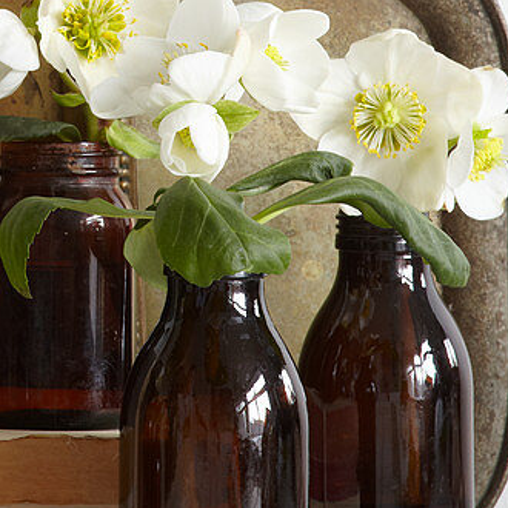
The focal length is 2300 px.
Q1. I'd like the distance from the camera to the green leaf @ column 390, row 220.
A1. The depth is 0.817 m.

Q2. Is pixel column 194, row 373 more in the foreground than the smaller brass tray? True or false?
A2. True.

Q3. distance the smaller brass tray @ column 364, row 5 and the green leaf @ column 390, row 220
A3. It comes to 0.175 m.

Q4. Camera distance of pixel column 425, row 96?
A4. Maybe 0.845 m.

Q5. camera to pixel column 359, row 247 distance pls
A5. Somewhere near 0.879 m.

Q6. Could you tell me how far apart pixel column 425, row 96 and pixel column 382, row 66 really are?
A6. About 0.019 m, straight-line.

